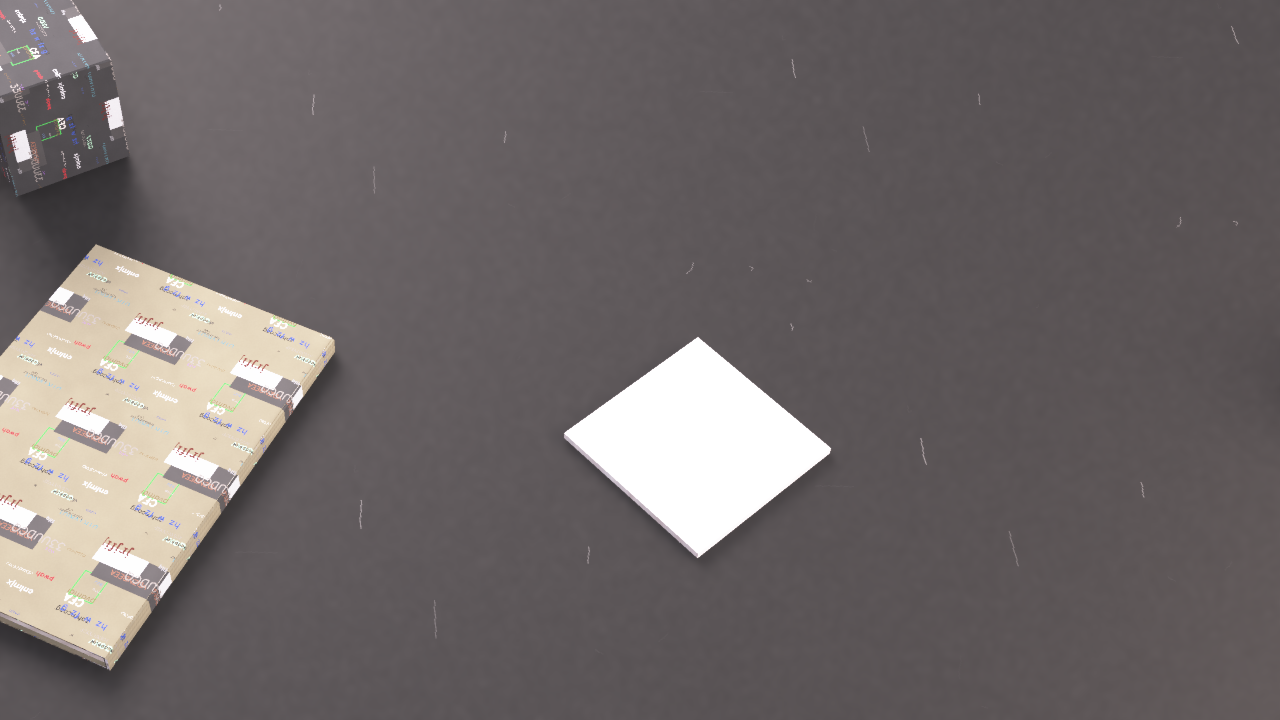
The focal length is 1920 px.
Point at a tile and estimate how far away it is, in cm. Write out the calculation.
Position in the image: (697, 446)
Edge pixels: (632, 384), (764, 504)
Span in pixels = sqrt((764 - 632)^2 + (504 - 384)^2) = 178 px
True span: about 9.5 cm
Distance from the camera = focal length * true span / span in pixels = 1920 * 9.5 / 178 = 102.5 cm
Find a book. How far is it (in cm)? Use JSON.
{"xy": [130, 441], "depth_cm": 93.8}
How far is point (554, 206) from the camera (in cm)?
107.0
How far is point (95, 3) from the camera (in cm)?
114.6
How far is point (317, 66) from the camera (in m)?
1.127
